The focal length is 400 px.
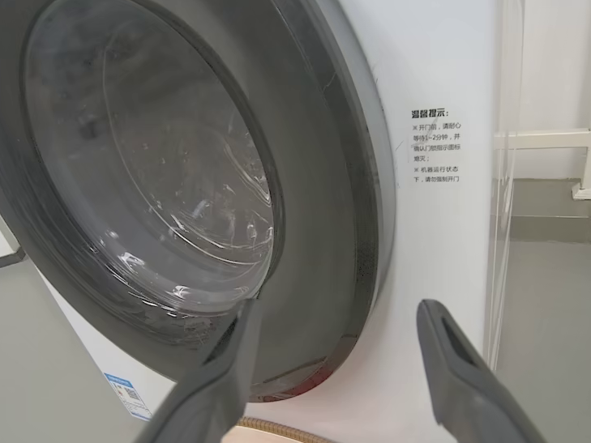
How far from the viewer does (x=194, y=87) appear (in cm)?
33.3

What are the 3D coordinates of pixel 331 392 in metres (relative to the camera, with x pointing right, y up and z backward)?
(0.036, -0.175, -0.396)

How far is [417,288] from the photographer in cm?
28.7

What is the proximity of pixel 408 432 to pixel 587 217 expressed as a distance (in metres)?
0.74

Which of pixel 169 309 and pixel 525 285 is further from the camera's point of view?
pixel 525 285

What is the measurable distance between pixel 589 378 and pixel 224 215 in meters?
0.58

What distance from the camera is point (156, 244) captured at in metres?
0.49

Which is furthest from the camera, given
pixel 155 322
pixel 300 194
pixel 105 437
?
pixel 105 437

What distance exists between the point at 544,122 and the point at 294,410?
2.896ft

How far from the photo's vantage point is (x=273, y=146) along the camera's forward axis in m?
0.25

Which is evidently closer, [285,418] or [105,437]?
[285,418]

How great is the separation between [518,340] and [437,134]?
0.56 meters

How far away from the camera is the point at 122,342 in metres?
0.47

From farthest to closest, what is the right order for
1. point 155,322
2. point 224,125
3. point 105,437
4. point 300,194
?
point 105,437 > point 155,322 > point 224,125 > point 300,194

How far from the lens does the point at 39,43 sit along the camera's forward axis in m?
0.34

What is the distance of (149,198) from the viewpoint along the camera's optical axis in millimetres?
452

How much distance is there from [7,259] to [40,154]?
121.9 cm

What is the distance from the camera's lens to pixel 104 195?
0.47 m

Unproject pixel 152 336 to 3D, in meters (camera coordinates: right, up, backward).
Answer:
(-0.158, -0.127, -0.442)

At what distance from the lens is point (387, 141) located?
0.24 meters

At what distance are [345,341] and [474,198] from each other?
13.6cm

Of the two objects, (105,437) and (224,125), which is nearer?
(224,125)

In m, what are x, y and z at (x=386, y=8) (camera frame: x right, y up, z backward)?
(0.048, 0.113, -0.214)
